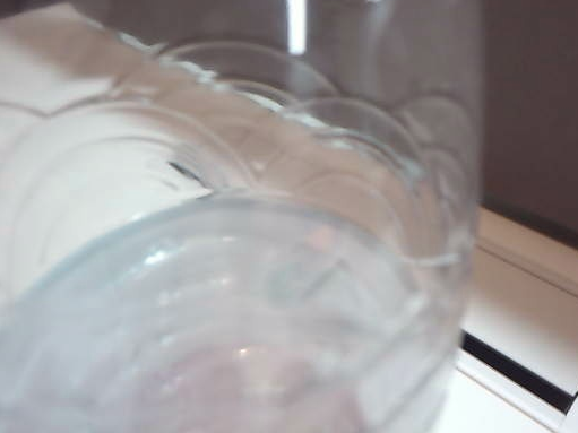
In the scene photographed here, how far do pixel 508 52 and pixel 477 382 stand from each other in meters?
0.210

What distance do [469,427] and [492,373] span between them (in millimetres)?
40

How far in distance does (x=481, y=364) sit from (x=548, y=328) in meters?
0.056

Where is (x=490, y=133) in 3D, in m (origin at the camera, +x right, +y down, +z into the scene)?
(0.148, -0.061, 0.379)

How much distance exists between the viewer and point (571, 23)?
0.982 feet

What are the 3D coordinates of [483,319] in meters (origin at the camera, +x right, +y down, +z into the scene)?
(0.126, 0.067, 0.333)

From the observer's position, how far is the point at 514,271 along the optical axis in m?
0.365

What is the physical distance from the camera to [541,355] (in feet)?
1.021

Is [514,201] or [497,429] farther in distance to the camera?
[514,201]

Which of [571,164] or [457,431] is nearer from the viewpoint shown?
[457,431]

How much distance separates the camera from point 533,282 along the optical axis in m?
0.357

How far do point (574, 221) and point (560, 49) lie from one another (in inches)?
4.82

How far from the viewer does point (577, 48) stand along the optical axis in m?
0.304

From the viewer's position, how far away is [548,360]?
1.014 ft

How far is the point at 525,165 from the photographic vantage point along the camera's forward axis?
0.372m

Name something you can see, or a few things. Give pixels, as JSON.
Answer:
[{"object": "clear bottle", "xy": [231, 319]}]

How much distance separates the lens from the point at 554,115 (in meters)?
0.337
